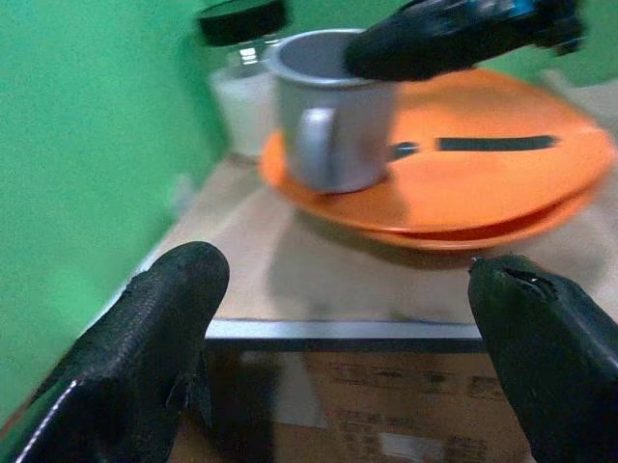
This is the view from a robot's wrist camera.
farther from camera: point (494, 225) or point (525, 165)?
point (525, 165)

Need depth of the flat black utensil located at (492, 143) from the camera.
0.282 metres

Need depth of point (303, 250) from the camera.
0.307 metres

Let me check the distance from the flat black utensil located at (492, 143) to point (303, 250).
0.160 metres

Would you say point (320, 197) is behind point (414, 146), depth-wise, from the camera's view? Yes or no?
no

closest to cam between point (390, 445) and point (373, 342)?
point (373, 342)

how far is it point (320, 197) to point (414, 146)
0.095 metres

